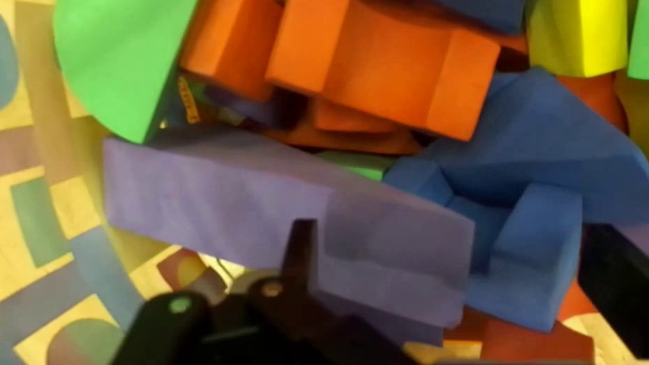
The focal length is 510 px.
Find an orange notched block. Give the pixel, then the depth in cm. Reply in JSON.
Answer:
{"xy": [385, 64], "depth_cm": 17.9}

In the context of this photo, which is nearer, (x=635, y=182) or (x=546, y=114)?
(x=635, y=182)

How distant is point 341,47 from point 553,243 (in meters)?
0.097

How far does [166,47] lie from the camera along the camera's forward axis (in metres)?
0.174

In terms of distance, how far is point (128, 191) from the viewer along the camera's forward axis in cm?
19.5

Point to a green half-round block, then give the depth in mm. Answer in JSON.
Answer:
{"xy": [127, 26], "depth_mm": 173}

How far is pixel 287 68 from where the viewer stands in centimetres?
17.0

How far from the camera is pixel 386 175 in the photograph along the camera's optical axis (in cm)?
20.4

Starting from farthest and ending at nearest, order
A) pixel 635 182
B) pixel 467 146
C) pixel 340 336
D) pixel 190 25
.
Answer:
pixel 467 146, pixel 190 25, pixel 635 182, pixel 340 336

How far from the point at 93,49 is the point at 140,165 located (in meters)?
0.042

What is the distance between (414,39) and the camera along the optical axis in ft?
0.578

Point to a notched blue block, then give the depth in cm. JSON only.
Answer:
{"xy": [531, 235], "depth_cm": 16.7}

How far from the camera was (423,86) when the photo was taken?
7.07 inches

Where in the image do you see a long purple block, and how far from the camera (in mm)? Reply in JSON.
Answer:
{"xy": [225, 197], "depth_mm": 183}

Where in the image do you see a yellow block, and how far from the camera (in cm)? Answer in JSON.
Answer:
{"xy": [577, 22], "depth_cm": 18.1}

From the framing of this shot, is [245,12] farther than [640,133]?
No

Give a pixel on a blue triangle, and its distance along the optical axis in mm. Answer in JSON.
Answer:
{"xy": [567, 158], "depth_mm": 169}

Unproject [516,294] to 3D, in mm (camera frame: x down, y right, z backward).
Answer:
(37, 64, -166)

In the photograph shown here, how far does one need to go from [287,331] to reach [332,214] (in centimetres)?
7.1

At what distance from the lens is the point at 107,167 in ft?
0.640

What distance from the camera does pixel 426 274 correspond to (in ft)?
0.518

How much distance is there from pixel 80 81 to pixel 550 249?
166 mm

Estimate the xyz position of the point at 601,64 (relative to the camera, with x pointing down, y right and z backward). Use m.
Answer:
(-0.044, 0.102, -0.184)
